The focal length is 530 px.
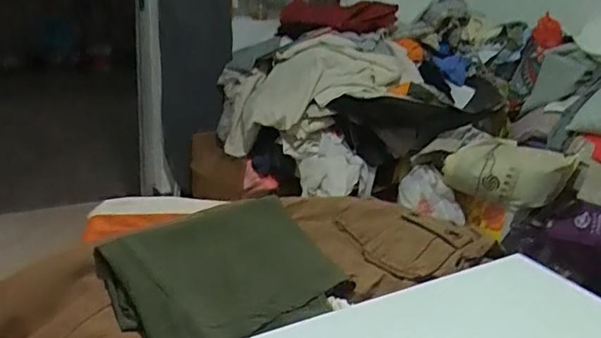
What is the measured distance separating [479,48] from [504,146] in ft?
1.553

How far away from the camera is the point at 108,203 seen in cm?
78.1

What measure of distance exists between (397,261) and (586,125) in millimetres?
1170

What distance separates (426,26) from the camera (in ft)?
6.497

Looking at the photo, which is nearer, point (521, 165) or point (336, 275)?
point (336, 275)

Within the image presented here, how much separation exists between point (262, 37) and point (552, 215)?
3.991 feet

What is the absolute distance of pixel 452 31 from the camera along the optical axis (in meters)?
1.997

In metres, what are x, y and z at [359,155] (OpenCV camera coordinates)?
(0.187, -0.041, 1.701)

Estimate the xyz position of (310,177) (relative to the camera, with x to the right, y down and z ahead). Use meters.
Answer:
(0.033, 0.029, 1.749)

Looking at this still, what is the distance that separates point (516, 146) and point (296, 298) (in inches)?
50.85

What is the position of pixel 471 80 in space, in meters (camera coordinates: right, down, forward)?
(0.619, -0.320, 1.937)

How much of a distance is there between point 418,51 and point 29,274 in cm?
146.5

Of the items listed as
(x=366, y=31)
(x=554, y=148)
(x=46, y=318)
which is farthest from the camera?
(x=366, y=31)

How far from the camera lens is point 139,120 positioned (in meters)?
2.657

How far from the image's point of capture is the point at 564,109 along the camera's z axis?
177.3 centimetres

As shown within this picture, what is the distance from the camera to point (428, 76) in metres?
1.827

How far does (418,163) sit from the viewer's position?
68.30 inches

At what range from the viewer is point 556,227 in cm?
153.4

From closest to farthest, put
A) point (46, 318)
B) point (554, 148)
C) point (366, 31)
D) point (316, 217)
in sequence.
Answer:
1. point (46, 318)
2. point (316, 217)
3. point (554, 148)
4. point (366, 31)

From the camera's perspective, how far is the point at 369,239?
2.653 feet

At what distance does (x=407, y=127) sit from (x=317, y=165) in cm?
31.6

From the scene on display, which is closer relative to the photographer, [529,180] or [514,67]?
[529,180]

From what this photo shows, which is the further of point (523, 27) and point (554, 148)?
point (523, 27)
